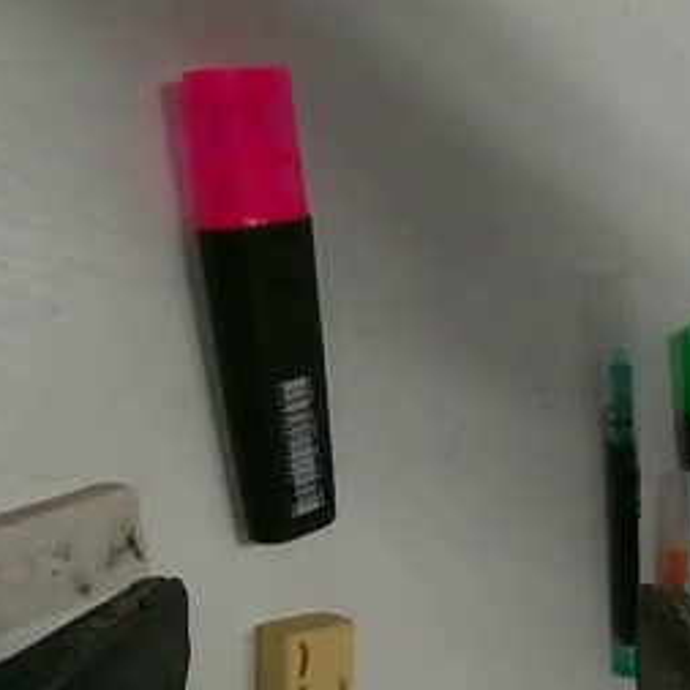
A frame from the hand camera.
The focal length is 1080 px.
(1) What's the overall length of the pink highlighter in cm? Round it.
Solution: It comes to about 10 cm.
